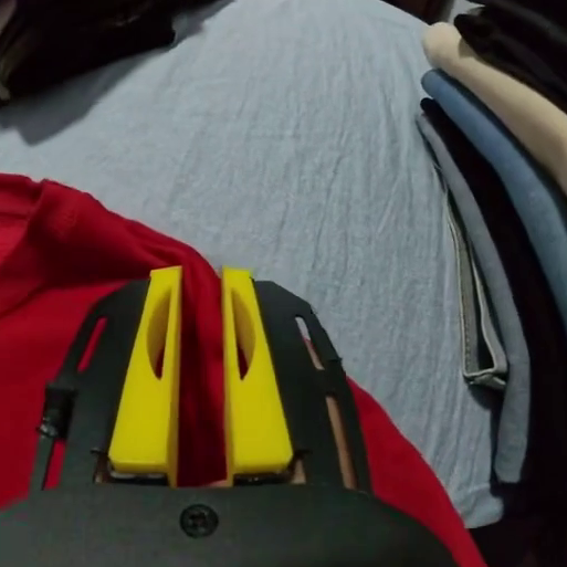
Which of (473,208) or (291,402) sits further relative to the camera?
(473,208)

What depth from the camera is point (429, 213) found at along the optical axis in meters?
0.219

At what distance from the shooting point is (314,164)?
21.5 cm

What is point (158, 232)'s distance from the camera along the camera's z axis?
162 mm

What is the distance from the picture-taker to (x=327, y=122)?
23.4 cm

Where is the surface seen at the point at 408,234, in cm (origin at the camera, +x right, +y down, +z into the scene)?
(8.8, -3.3, 20.9)

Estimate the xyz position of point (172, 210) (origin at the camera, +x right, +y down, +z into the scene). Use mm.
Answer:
(-69, -47, 183)

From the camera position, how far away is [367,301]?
0.186 meters

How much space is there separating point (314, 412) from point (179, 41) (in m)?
0.355

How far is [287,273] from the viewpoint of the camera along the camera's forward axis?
0.598 feet

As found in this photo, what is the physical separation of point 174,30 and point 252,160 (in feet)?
0.664

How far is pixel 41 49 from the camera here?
0.543 feet

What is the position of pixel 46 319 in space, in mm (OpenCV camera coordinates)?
(-129, 20, 135)

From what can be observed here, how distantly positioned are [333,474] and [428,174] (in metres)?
0.241

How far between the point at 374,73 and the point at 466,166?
151mm

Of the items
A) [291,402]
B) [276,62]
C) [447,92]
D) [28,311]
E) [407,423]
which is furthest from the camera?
[276,62]

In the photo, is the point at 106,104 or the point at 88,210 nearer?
the point at 88,210

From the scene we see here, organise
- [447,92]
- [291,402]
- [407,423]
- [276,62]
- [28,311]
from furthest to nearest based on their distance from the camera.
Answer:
1. [276,62]
2. [447,92]
3. [407,423]
4. [28,311]
5. [291,402]

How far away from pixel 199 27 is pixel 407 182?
0.916 feet

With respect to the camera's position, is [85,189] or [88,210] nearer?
[88,210]

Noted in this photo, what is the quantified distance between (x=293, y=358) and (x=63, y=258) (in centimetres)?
14.1

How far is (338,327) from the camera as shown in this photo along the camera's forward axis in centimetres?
17.7

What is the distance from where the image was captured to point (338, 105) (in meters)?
0.245
